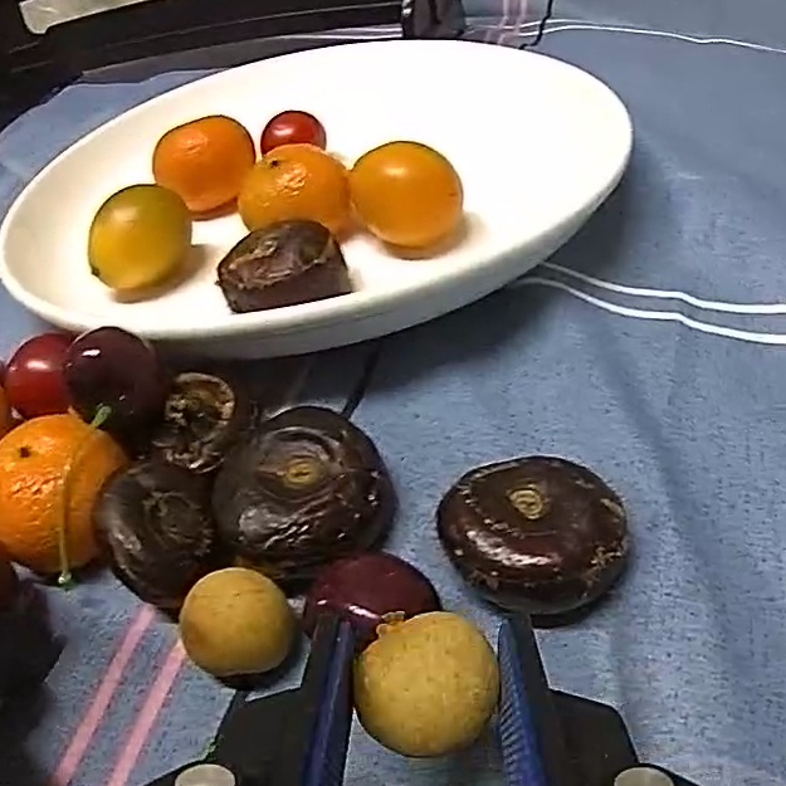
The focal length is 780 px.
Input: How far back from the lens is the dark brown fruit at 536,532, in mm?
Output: 163mm
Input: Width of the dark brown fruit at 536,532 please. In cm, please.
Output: 4.0cm
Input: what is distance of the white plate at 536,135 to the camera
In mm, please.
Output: 312mm
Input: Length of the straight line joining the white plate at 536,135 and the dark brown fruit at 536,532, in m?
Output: 0.213m
